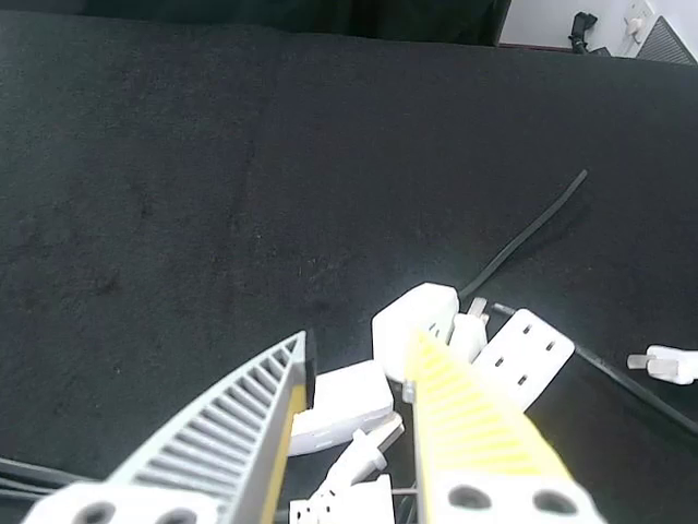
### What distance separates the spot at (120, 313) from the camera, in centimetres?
24.7 centimetres

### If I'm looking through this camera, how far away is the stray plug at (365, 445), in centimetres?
19.7 centimetres

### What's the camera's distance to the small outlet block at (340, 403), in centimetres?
19.7 centimetres

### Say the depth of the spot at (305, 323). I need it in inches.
9.8 inches

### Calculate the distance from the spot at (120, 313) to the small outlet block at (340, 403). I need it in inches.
4.9 inches

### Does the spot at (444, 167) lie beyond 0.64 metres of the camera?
No

